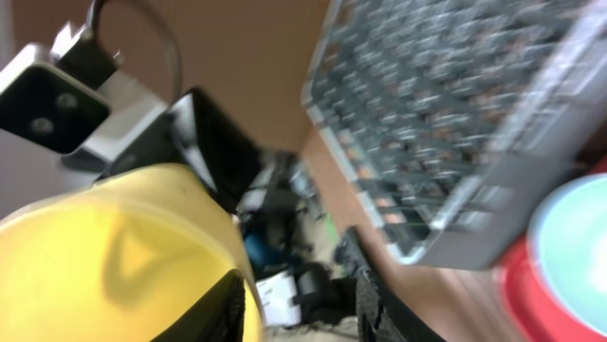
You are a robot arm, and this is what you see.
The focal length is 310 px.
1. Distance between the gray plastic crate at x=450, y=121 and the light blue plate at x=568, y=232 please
7.7 inches
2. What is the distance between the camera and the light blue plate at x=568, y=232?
10.3 inches
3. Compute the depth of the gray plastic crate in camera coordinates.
16.2 inches
